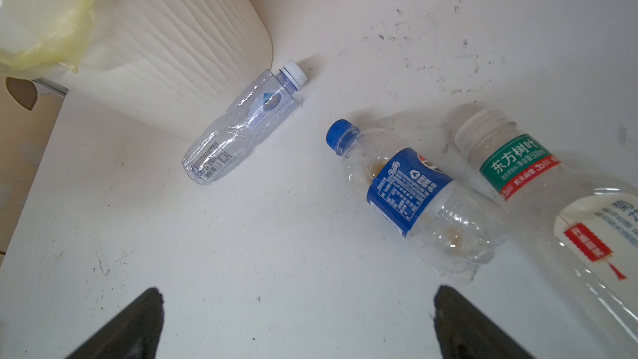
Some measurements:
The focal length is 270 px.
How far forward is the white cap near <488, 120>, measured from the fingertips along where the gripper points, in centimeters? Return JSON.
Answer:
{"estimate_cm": 13.5}
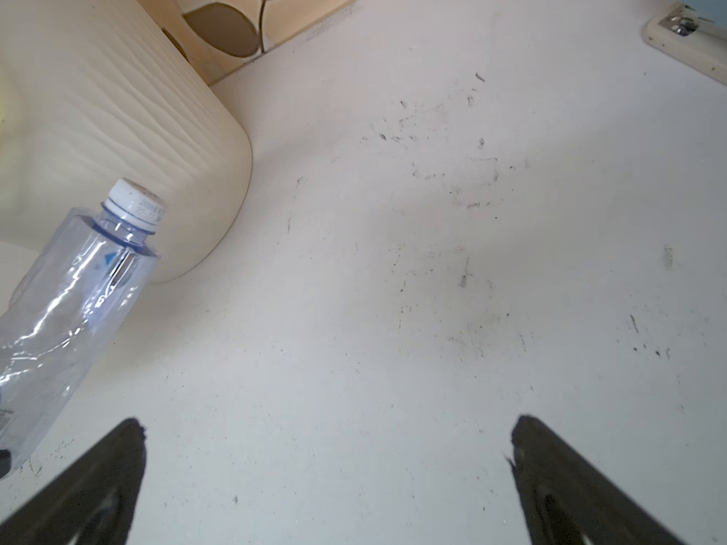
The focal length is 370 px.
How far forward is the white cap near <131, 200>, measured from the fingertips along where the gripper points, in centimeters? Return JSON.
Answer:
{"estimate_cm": 13.6}
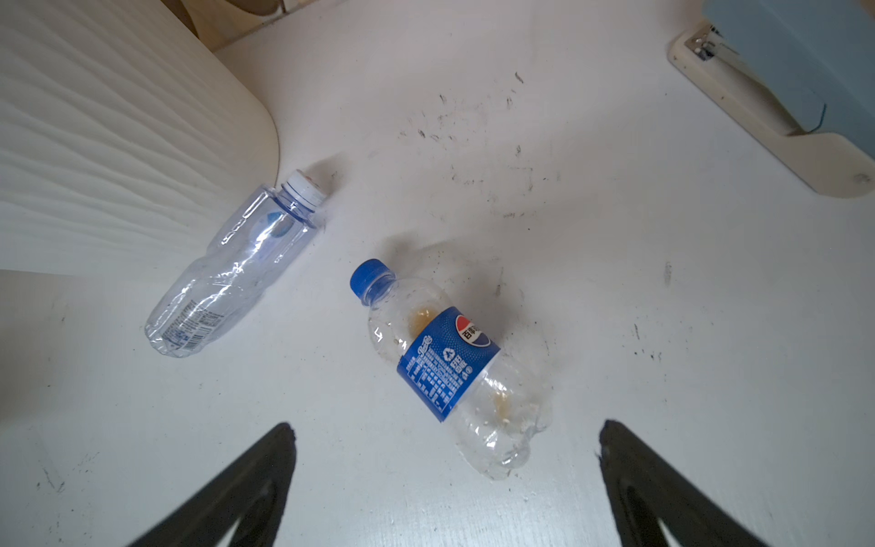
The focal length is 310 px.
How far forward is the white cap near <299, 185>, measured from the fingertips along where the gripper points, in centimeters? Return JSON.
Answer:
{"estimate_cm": 19.5}
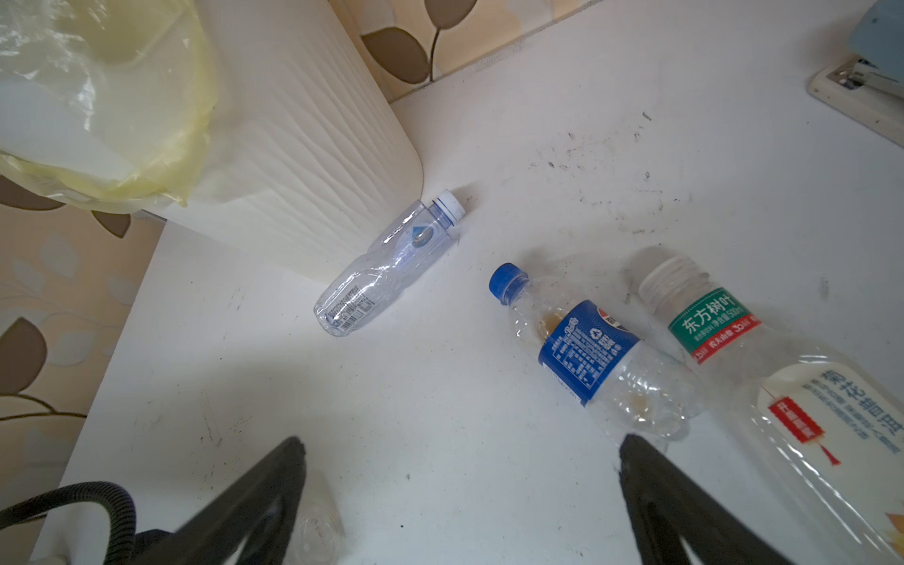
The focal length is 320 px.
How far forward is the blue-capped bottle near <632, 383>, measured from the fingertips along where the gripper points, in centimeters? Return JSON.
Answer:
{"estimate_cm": 7.9}
